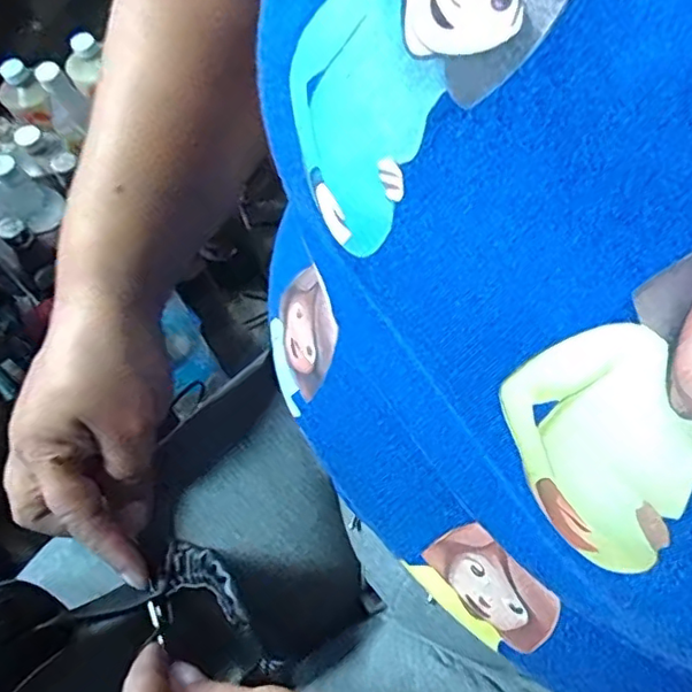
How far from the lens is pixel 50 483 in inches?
11.53

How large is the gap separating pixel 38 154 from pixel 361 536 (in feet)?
2.506

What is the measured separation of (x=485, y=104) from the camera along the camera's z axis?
0.470 feet

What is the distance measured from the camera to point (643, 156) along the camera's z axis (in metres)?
0.126

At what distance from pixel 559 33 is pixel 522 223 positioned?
0.119ft

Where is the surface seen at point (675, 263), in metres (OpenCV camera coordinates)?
(0.063, -0.015, 0.119)

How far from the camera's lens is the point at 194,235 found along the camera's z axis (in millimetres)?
335

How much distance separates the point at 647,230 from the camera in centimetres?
12.3

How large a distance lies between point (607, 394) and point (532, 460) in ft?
0.092

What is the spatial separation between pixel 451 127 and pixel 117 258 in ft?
0.643

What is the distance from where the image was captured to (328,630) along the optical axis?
13.19 inches

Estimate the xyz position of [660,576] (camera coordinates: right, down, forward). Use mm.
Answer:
(67, 49, 124)

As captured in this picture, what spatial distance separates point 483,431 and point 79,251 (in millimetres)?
215

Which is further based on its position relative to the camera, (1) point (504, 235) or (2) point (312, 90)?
(2) point (312, 90)

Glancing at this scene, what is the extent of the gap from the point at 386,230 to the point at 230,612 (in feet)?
0.653

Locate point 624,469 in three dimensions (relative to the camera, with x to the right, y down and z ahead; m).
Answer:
(0.056, 0.025, 0.121)

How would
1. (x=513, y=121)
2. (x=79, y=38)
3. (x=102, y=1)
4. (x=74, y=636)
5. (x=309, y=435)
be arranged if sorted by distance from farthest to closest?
(x=102, y=1) → (x=79, y=38) → (x=74, y=636) → (x=309, y=435) → (x=513, y=121)

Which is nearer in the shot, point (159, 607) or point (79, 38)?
point (159, 607)

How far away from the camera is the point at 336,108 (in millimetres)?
166

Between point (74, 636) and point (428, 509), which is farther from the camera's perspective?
point (74, 636)

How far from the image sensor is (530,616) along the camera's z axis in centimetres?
18.5

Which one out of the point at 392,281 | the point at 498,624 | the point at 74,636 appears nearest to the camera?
the point at 392,281

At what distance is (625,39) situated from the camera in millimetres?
128
